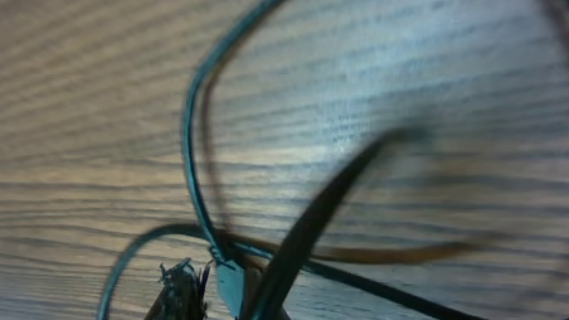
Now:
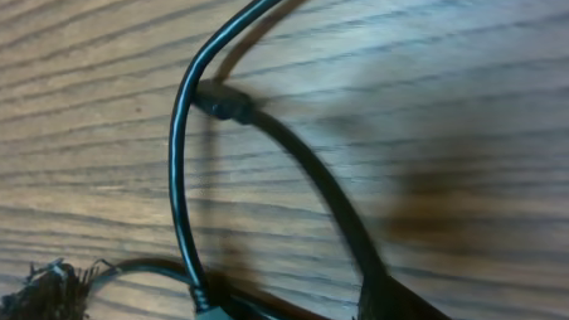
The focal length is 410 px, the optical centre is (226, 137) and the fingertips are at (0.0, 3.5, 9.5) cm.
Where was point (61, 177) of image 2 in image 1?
[65, 155]
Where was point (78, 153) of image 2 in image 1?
[78, 136]
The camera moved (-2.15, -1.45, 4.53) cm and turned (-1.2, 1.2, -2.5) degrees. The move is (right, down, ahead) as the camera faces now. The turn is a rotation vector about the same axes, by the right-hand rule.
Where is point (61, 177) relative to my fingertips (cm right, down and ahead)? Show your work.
Match in image 1: (65, 155)
Lens distortion: small
With the camera's turn undone = (65, 155) rotated by (1.2, -1.2, 2.5) degrees = (55, 139)
Disparity in y = 139 - 177 = -38 px
Pixels from centre = 139 - 137 = 2 px
Depth = (focal length * move down - pixels from centre * move ahead) / disparity = (410 * (-1.45) - 2 * 4.53) / (-38) = (-594.5 - 9.06) / (-38) = -603.56 / (-38) = 15.9 cm
Right of the camera = (x - centre x) * depth / focal length = (61 - 226) * 15.9 / 410 = -6.4 cm
Down from the camera = (y - centre y) * depth / focal length = (177 - 137) * 15.9 / 410 = 1.6 cm
From the fingertips = (right, down, depth) - fingertips = (-6.4, 1.6, 15.9) - (0.0, 3.5, 9.5) = (-6.4, -1.9, 6.4) cm
If I closed now, would that point be between the fingertips? no
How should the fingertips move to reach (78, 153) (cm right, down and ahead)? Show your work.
Match in image 1: (78, 136)
Lens distortion: small
With the camera's turn undone = (78, 136) rotated by (1.2, -1.2, 2.5) degrees = (69, 121)
Disparity in y = 121 - 153 = -32 px
Pixels from centre = 121 - 137 = -16 px
Depth = (focal length * move down - pixels from centre * move ahead) / disparity = (410 * (-1.45) - (-16) * 4.53) / (-32) = (-594.5 - (-72.48)) / (-32) = -522.02 / (-32) = 16.3 cm
Right of the camera = (x - centre x) * depth / focal length = (78 - 226) * 16.3 / 410 = -5.9 cm
Down from the camera = (y - centre y) * depth / focal length = (153 - 137) * 16.3 / 410 = 0.6 cm
From the fingertips = (right, down, depth) - fingertips = (-5.9, 0.6, 16.3) - (0.0, 3.5, 9.5) = (-5.9, -2.9, 6.8) cm
If I closed now, would that point be between the fingertips? no
